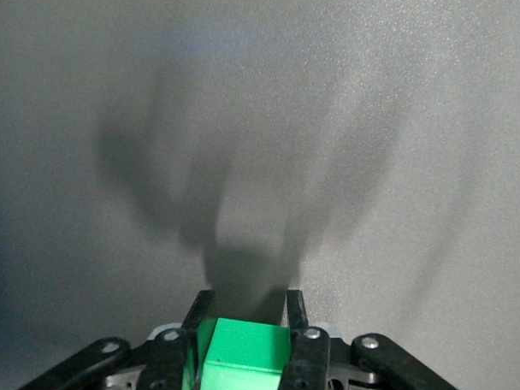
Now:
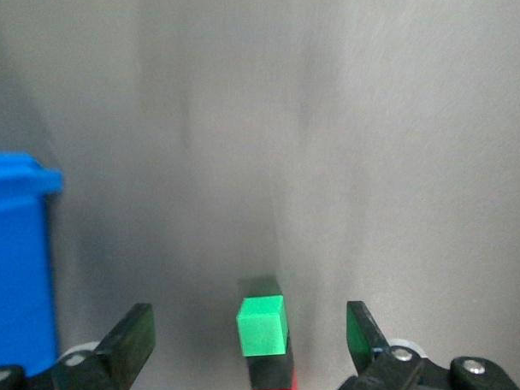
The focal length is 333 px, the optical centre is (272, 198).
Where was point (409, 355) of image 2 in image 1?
on the gripper
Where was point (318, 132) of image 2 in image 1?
[410, 24]
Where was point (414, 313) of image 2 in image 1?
[482, 358]
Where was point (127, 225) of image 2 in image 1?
[27, 131]
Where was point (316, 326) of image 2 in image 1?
hidden
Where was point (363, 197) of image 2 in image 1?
[455, 159]
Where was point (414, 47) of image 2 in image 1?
out of view
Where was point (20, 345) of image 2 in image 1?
out of view
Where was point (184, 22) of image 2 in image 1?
out of view
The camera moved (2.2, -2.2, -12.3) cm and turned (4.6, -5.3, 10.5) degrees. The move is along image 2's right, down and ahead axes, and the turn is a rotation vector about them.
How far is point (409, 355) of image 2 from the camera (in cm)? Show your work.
Match in image 1: it moves with the camera, so can't triangulate
Estimated depth ~ 10.4 cm
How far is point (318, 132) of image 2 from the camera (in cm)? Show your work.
Match in image 1: (410, 24)
Lens distortion: small
Corrected for the turn = (410, 24) rotated by (-4.6, 5.3, -10.5) degrees = (409, 26)
Shift in y = 26 - 132 = -106 px
Pixels from centre = 26 - 198 = -172 px
Depth = (focal length * move down - pixels from centre * move ahead) / shift = (333 * (-2.2) - (-172) * (-12.3)) / (-106) = (-732.6 - 2115.6) / (-106) = -2848.2 / (-106) = 26.9 cm
